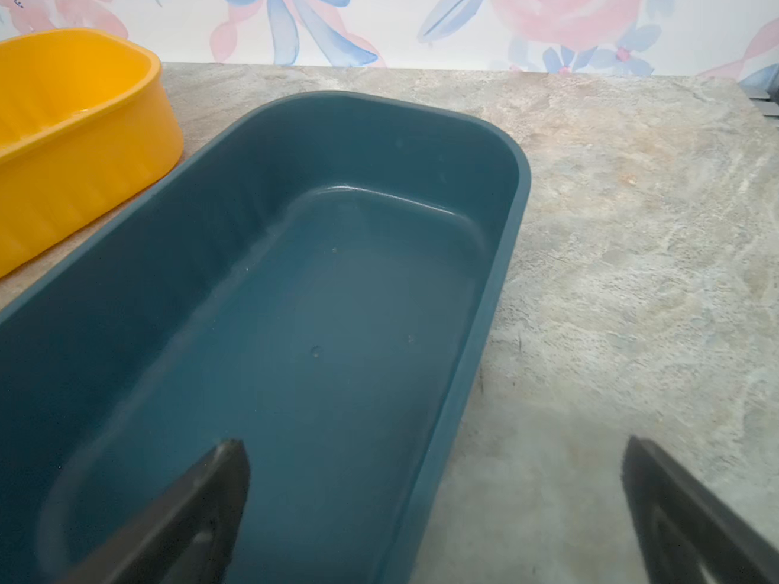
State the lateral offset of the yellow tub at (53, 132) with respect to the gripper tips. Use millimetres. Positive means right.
-209
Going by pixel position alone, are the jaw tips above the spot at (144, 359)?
no
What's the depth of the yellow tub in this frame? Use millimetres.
221
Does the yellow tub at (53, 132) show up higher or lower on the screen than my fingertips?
higher
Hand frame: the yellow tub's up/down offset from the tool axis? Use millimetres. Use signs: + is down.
-35
